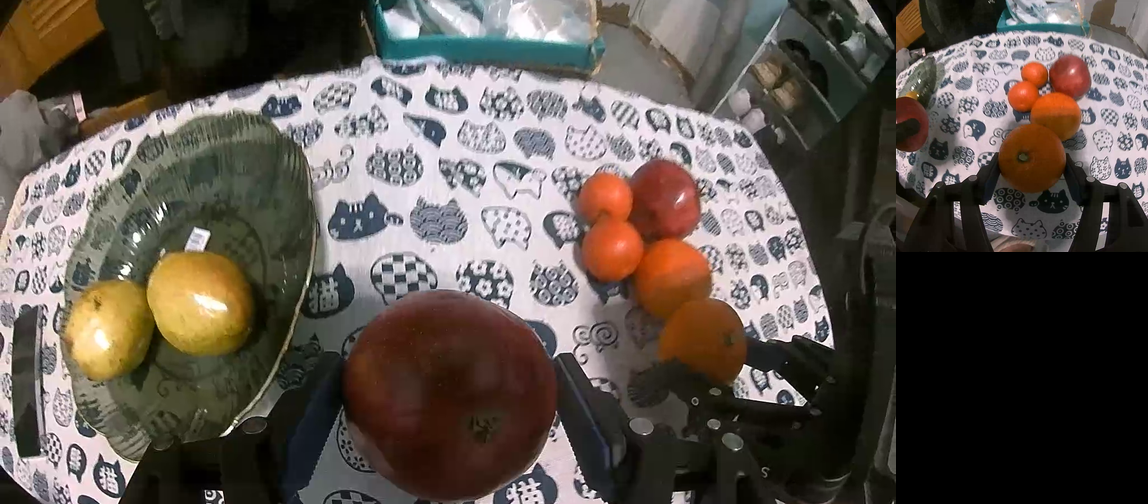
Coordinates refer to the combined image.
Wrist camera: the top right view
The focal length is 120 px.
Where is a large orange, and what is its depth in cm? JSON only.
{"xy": [1031, 158], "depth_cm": 8.3}
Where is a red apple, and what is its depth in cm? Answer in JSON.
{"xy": [1070, 75], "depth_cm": 14.0}
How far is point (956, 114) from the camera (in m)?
0.179
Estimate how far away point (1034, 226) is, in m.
0.106
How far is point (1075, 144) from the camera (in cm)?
16.5
